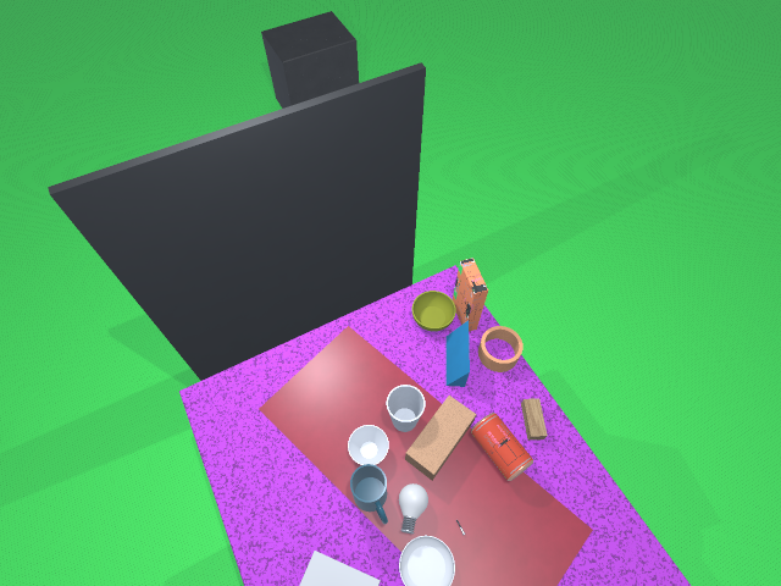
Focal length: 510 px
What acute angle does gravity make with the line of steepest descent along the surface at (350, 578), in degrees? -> 90
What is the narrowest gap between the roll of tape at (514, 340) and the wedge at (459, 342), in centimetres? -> 3.2
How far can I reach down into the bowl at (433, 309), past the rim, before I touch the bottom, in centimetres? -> 3.8
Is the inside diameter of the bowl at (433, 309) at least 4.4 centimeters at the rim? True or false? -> True
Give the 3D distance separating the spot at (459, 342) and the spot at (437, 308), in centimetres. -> 12.6
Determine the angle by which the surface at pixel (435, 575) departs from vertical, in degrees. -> 90
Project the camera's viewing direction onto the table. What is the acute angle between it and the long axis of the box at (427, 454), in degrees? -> 38
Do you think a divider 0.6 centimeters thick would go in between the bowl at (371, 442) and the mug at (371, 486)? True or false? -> True
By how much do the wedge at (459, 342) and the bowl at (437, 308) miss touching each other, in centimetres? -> 1.6
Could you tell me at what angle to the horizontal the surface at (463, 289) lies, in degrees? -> 90
